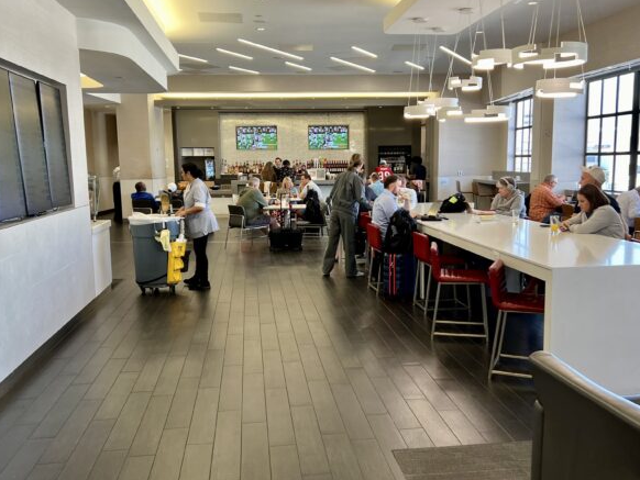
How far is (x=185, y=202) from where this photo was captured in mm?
7466

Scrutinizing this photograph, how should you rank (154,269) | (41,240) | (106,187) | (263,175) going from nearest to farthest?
(41,240)
(154,269)
(263,175)
(106,187)

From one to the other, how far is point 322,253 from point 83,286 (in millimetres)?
4773

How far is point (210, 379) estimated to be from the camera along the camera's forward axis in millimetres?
4462

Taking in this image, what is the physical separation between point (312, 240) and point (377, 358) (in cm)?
745

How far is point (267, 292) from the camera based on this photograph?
290 inches

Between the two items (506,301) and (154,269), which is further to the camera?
(154,269)

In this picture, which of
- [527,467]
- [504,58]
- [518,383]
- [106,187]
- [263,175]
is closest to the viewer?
[527,467]

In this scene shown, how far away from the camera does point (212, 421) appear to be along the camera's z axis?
374cm

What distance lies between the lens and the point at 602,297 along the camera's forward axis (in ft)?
12.5

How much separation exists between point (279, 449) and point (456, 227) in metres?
3.52

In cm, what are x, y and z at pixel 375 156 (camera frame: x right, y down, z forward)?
(178, -267, 2007)

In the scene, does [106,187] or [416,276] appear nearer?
[416,276]

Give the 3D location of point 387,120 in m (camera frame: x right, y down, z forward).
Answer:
(2.17, -3.83, 20.08)

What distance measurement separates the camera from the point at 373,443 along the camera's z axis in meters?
3.38

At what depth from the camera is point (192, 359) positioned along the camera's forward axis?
4.93m

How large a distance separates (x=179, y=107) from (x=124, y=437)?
53.0 ft

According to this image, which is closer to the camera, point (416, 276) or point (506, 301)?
point (506, 301)

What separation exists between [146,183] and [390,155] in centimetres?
791

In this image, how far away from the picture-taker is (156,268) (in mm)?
7379

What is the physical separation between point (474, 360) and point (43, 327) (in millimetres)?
3463

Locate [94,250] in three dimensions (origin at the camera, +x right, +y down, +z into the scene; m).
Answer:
(-2.50, 0.12, 7.04)

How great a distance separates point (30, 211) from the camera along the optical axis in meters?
5.02
